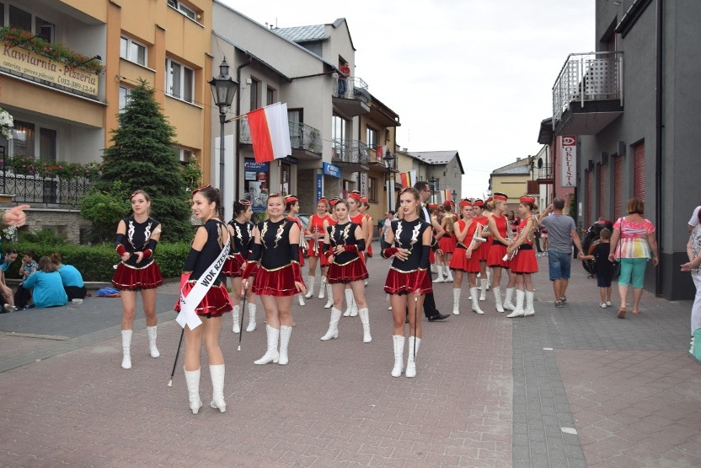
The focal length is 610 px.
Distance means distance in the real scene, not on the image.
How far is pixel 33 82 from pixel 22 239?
4.33 meters

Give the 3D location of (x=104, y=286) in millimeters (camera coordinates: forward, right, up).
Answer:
(12906, -5166, -1099)

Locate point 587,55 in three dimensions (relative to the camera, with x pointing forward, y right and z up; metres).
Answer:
(15.77, 6.08, 4.58)

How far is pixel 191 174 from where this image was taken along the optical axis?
1738 cm

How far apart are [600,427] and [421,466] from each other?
5.58 feet

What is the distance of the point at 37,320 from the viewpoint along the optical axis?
378 inches

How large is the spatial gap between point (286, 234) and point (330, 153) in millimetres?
26000

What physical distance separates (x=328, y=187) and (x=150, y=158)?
18.4m

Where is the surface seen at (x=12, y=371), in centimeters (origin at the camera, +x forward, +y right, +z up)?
(657, -362, -147)

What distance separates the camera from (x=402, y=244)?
6.52 meters

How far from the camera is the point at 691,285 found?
11415mm

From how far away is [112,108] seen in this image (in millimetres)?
18454

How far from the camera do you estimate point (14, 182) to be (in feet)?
48.3

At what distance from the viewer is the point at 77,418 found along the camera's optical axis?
5093 mm

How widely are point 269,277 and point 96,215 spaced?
29.0 feet

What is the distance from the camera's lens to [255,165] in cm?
2620

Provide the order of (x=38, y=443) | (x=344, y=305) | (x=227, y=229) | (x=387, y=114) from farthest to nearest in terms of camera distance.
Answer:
(x=387, y=114) > (x=344, y=305) > (x=227, y=229) > (x=38, y=443)

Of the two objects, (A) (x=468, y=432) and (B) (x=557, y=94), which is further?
(B) (x=557, y=94)

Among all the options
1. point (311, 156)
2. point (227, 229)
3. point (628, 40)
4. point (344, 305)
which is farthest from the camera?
point (311, 156)

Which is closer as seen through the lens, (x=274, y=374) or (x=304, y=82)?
(x=274, y=374)

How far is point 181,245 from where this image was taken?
48.5 ft

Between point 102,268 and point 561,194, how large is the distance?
2627 centimetres
